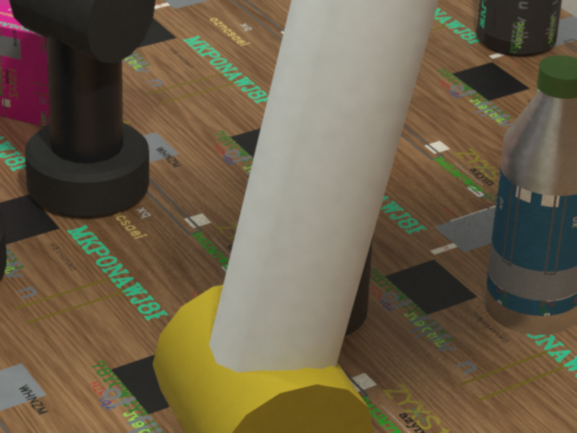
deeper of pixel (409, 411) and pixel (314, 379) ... pixel (409, 411)
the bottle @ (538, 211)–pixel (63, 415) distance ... 31.1 centimetres
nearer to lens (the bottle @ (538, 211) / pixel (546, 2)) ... the bottle @ (538, 211)
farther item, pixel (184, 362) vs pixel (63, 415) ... pixel (63, 415)
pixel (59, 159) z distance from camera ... 125.3 centimetres
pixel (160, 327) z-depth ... 115.7 centimetres
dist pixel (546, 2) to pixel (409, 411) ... 47.1 centimetres
